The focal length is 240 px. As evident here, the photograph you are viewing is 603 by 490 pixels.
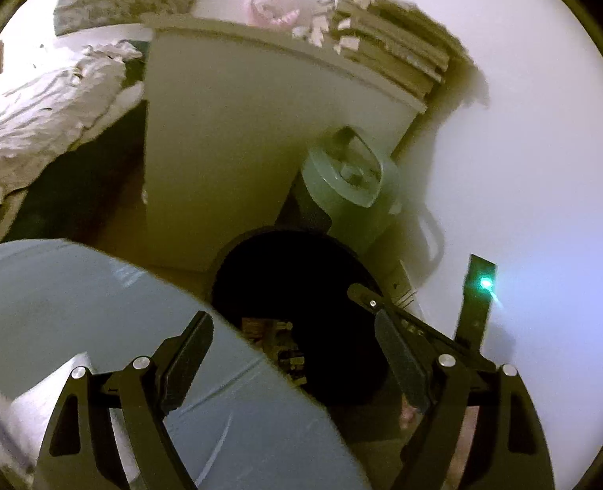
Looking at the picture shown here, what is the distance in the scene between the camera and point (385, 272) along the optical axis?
561 mm

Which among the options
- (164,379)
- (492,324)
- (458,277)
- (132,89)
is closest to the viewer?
(164,379)

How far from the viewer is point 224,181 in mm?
528

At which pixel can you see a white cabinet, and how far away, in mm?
(220, 163), 490 mm

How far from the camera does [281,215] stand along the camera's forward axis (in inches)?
21.26

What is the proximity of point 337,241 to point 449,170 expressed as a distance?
0.284 m

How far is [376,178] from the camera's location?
38.3cm

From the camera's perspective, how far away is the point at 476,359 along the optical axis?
0.477ft

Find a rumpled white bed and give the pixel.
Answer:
(42, 116)

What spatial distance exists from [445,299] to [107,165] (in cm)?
103.2

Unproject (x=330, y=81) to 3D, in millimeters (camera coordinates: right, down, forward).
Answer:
(57, -310, 385)

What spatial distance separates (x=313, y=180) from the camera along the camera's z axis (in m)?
0.397

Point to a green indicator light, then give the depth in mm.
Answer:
(486, 282), 171 mm

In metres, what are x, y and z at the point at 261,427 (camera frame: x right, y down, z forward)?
(-0.028, 0.131, 0.137)

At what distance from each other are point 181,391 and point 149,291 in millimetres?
128

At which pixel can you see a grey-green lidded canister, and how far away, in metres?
[350,182], 0.381 metres

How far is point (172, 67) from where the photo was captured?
12.18 inches

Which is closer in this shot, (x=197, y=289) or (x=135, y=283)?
(x=135, y=283)

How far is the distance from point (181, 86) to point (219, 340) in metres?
0.441

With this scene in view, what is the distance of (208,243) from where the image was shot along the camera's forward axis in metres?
0.676

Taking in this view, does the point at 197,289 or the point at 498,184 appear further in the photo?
the point at 197,289

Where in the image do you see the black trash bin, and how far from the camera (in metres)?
[319,270], 0.433 metres
